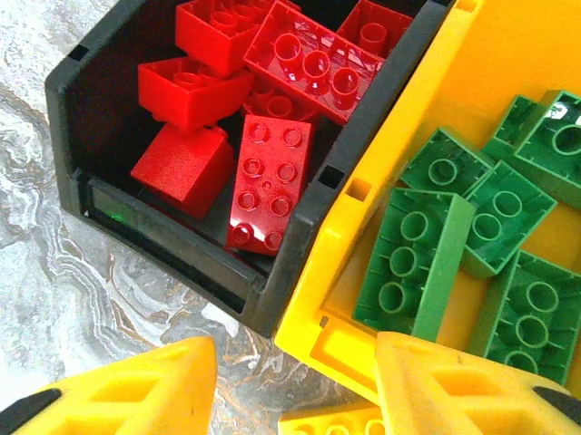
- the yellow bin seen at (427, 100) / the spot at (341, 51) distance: 6 cm.
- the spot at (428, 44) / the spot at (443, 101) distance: 8 cm.
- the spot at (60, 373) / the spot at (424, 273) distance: 18 cm.
